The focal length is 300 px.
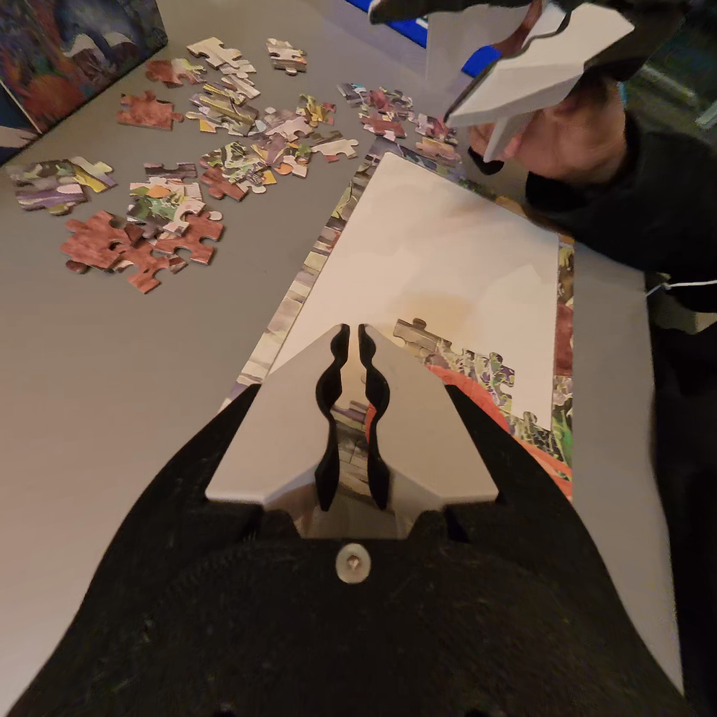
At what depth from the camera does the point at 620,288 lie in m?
0.286

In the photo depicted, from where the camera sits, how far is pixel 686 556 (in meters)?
0.184

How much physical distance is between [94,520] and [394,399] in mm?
145

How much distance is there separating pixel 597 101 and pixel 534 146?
42 mm

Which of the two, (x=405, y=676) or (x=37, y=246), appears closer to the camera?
(x=405, y=676)

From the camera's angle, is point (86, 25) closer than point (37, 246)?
No

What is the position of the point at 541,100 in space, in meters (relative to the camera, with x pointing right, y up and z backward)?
(0.085, 0.120, -0.140)

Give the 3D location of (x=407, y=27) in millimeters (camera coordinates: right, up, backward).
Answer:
(60, 404, -367)

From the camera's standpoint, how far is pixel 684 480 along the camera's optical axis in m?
0.198

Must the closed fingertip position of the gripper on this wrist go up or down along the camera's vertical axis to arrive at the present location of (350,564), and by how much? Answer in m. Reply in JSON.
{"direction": "down", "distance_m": 0.050}

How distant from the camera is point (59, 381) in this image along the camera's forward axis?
0.484 feet

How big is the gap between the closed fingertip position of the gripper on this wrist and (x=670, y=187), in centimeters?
30.5

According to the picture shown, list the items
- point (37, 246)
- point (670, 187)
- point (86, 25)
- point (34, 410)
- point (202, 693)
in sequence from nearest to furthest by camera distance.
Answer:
point (202, 693), point (34, 410), point (37, 246), point (86, 25), point (670, 187)

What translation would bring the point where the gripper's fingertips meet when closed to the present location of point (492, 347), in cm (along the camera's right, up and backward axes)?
(9.8, -0.6, -6.8)

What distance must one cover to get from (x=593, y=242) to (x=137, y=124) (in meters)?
0.402

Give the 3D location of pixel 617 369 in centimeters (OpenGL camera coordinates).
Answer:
(20.9, -0.9, -24.3)

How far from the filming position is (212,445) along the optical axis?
75 millimetres

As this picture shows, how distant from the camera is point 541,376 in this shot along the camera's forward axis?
0.726 ft

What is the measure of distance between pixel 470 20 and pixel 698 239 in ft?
0.909

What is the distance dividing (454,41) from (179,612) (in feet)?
0.881

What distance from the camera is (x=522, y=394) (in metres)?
0.211

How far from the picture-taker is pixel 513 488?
66 mm

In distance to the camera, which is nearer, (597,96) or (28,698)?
(28,698)

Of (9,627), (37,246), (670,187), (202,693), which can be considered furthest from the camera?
(670,187)

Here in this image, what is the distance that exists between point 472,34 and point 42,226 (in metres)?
0.272

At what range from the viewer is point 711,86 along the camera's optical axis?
2794mm

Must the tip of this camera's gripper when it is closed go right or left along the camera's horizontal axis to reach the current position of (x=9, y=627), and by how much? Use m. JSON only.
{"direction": "left", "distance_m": 0.132}
